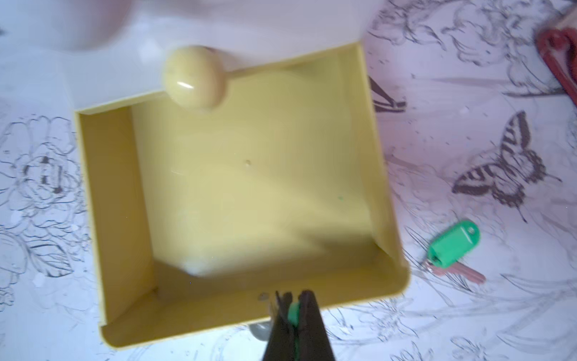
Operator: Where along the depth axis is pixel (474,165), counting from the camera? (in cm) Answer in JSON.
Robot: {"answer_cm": 20.3}
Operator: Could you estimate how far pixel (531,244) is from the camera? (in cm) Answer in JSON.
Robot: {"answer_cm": 19.8}
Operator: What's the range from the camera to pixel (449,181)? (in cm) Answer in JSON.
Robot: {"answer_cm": 20.5}
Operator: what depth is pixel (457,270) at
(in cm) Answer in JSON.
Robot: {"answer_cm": 20.2}
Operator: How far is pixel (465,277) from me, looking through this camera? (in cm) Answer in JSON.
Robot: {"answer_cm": 20.1}
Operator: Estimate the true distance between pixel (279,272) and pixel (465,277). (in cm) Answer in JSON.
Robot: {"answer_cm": 15.7}
